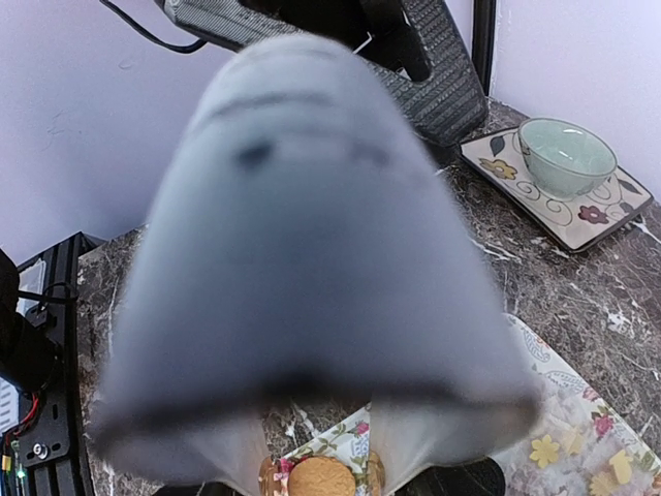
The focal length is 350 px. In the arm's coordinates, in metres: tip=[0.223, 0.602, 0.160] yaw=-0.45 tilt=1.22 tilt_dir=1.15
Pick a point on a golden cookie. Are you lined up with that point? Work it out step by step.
Golden cookie: pixel (320, 475)
Where the gripper would land, going straight down: (343, 482)
Error right in the image ≈ -0.016 m
Error up in the image ≈ 0.005 m
Image right, in the arm's axes = (cos(yaw), sin(yaw)) = (cos(-0.45), sin(-0.45)) = (0.900, -0.435)
Image up, in the arm's axes = (-sin(yaw), cos(yaw)) = (0.435, 0.900)
Move = error right × image right + error up × image up = -0.016 × (0.900, -0.435) + 0.005 × (0.435, 0.900) = (-0.012, 0.011) m
Target = tip + move = (0.223, 0.602) + (-0.012, 0.011) = (0.211, 0.613) m
Distance to move = √((-0.012)² + 0.011²) = 0.016 m
Lined up (within 0.02 m)? 0.016 < 0.02, so yes
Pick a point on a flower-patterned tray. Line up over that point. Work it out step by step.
Flower-patterned tray: pixel (581, 221)
Where the gripper would land, going straight down: (343, 482)
Error right in the image ≈ 0.270 m
Error up in the image ≈ 0.209 m
Image right, in the arm's axes = (cos(yaw), sin(yaw)) = (cos(-0.45), sin(-0.45)) = (0.900, -0.435)
Image up, in the arm's axes = (-sin(yaw), cos(yaw)) = (0.435, 0.900)
Move = error right × image right + error up × image up = 0.270 × (0.900, -0.435) + 0.209 × (0.435, 0.900) = (0.334, 0.071) m
Target = tip + move = (0.223, 0.602) + (0.334, 0.071) = (0.557, 0.673) m
Distance to move = √(0.334² + 0.071²) = 0.341 m
Lined up to begin with (within 0.02 m)? 0.341 ≥ 0.02, so no
